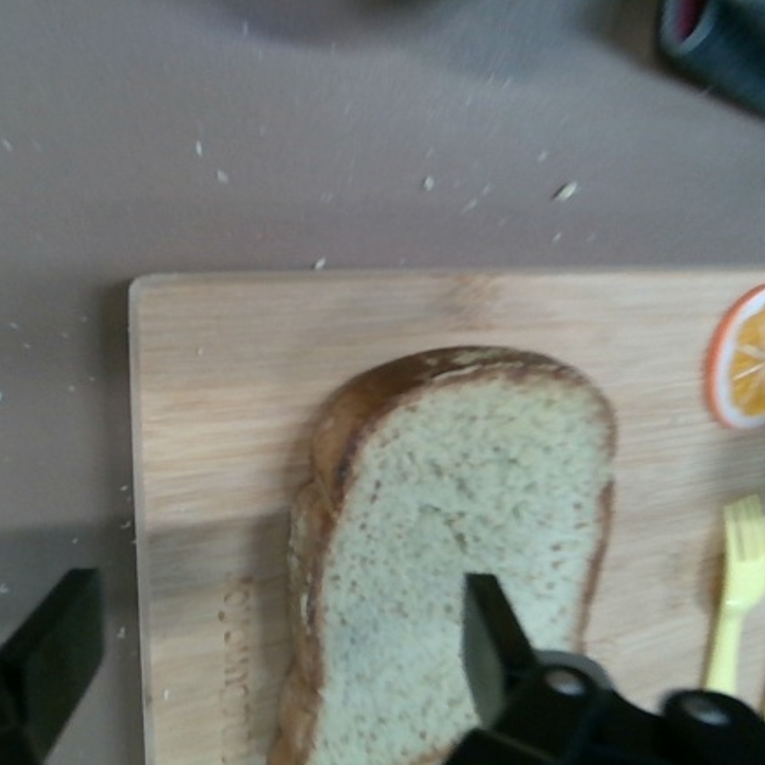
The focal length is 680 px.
**Tool tip moves 0.4 inches along its heading. Still short of the cutting board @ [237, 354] afterwards? Yes or no?**
yes

**depth of the yellow plastic fork @ [746, 576]
Answer in a sentence.**
In this image, the depth of the yellow plastic fork @ [746, 576] is roughly 10.8 inches.

**Lining up with the cutting board — what's the left/right and up/down move for the gripper? Answer in a sentence.**
To point right at the cutting board, I need to shift 0.6 inches left and 2.2 inches up.

**left or right to line up w/ the yellow plastic fork @ [746, 576]? Answer in a sentence.**
Horizontally, the yellow plastic fork @ [746, 576] is offset from the gripper to the right.

